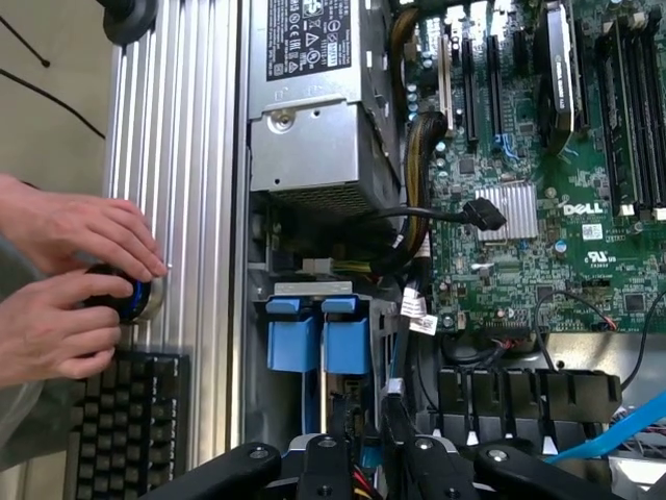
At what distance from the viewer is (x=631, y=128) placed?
0.287m

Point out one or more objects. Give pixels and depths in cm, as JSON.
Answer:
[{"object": "keyboard", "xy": [125, 427], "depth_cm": 39.3}]

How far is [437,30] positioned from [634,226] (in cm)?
23.1

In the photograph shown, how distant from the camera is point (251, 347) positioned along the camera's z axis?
0.743 feet

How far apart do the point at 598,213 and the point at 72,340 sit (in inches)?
17.65

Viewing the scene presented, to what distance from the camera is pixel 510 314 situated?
319 mm

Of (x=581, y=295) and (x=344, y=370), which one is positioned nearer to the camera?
(x=344, y=370)

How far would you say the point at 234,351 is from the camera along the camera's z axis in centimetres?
21.5

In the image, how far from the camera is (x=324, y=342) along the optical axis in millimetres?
216

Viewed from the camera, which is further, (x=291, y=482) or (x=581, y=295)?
(x=581, y=295)

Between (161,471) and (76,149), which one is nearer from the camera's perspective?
(161,471)

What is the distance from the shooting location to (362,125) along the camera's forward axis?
0.747ft

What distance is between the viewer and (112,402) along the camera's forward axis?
39.7 centimetres

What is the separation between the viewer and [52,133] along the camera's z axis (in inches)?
67.41

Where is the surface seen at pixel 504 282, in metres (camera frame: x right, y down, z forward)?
(0.136, 0.022, 0.323)

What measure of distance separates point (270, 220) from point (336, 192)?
47 mm

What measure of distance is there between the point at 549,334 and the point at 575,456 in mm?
142

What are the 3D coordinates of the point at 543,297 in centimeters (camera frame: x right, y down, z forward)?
(15.6, 3.1, 29.9)
